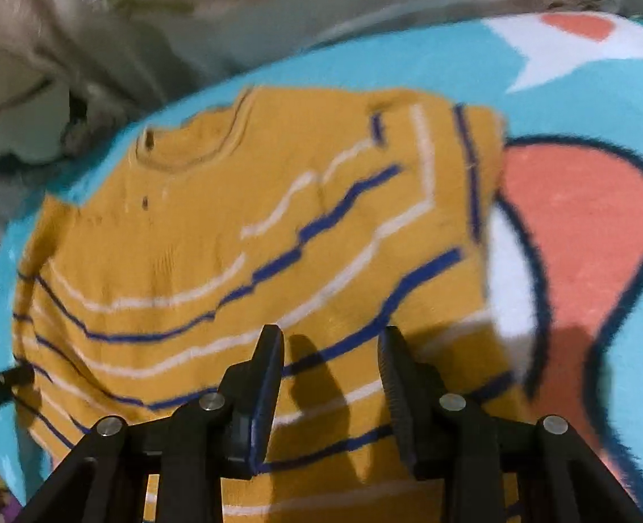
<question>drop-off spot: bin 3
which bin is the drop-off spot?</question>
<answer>bin 3</answer>
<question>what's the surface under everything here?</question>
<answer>a bright blue patterned fabric</answer>
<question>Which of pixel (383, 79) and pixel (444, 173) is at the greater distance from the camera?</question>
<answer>pixel (383, 79)</answer>
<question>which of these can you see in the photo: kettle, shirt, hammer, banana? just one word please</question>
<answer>shirt</answer>
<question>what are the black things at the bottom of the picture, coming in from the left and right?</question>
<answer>they're the jaws of a gripper.</answer>
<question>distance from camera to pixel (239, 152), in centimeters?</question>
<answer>approx. 21.4 cm</answer>
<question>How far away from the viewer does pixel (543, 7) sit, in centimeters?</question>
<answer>approx. 17.6 cm</answer>
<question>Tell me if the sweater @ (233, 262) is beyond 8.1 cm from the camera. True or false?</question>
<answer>true</answer>
